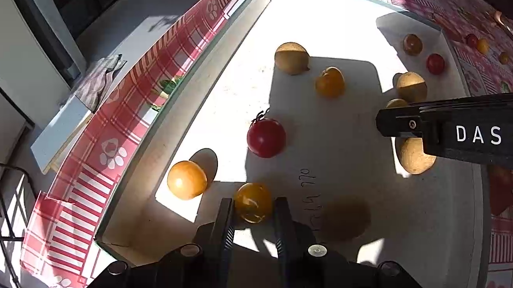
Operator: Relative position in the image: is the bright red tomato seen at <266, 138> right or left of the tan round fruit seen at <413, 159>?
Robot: left
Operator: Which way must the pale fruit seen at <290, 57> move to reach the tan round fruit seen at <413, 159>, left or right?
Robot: right
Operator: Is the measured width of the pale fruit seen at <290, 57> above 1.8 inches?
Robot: no
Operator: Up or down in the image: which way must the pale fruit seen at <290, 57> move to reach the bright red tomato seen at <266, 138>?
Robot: down
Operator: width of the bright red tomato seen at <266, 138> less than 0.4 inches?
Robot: no
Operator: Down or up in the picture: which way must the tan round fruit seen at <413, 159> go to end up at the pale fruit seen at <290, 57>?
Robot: up
